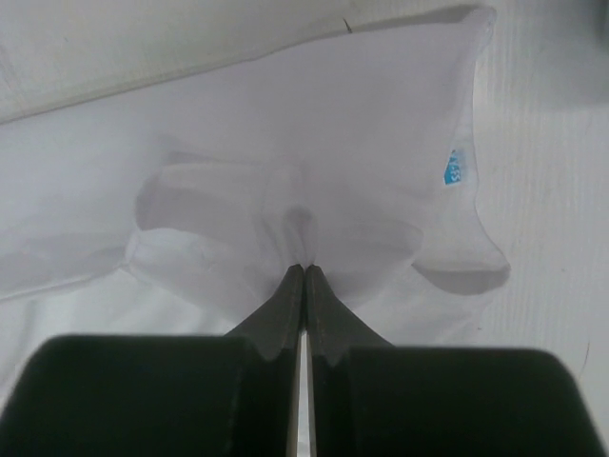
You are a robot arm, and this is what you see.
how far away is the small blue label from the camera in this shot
239mm.
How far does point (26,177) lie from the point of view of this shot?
262mm.
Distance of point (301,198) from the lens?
254mm.
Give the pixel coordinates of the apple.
I can't see the apple here.
